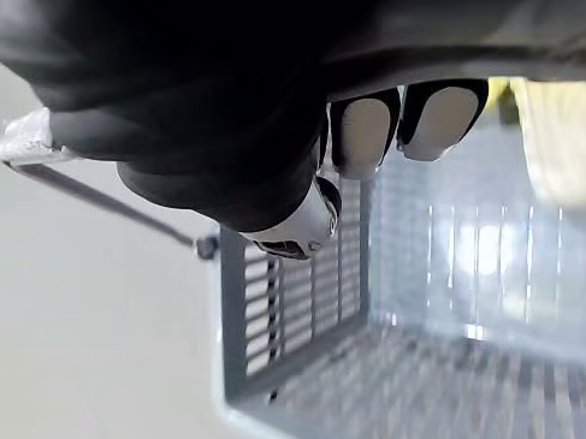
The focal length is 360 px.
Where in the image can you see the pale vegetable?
[584,142]

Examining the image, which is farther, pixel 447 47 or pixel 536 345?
pixel 536 345

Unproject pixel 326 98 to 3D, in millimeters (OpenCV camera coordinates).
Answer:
(7, -26, 76)

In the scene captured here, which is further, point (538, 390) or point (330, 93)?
point (538, 390)

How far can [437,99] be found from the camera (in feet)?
0.295

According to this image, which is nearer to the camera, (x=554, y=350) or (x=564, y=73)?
(x=564, y=73)

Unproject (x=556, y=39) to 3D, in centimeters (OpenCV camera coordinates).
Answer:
(4.8, -3.3, 6.5)

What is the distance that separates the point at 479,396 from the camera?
0.855 feet

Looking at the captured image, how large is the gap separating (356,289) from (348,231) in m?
0.061

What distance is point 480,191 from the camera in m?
0.319

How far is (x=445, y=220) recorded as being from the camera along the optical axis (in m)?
0.341

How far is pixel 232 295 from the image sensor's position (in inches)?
10.48

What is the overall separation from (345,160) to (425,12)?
4.7 cm

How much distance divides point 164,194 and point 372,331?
31.7 centimetres

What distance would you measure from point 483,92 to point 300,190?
0.053m

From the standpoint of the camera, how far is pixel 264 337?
0.284 metres

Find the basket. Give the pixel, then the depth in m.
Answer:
(426,372), 0.294 m

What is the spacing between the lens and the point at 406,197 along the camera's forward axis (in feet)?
1.183

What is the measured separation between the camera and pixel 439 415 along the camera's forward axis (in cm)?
24.4
